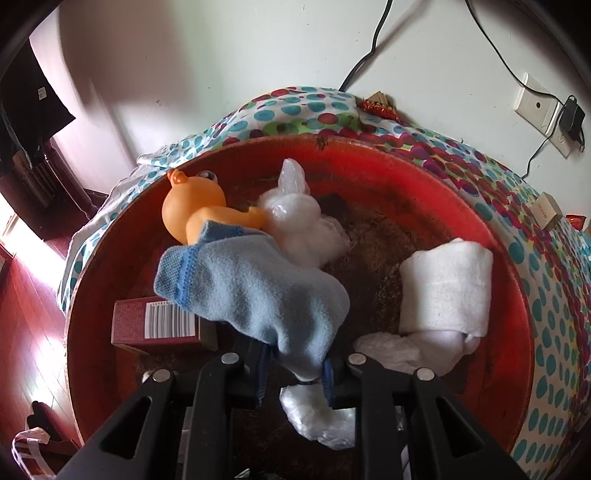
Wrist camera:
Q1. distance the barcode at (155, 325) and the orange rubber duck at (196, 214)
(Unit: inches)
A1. Close to 2.7 in.

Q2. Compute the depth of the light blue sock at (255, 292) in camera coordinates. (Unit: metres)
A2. It's about 0.084 m away.

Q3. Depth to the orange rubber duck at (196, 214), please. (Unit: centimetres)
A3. Maybe 12.5 cm.

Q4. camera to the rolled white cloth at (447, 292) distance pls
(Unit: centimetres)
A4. Maybe 9.4 cm.

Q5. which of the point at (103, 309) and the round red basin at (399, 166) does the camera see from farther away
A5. The round red basin at (399, 166) lies farther out.

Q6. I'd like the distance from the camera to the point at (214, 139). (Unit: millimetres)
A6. About 230 mm.

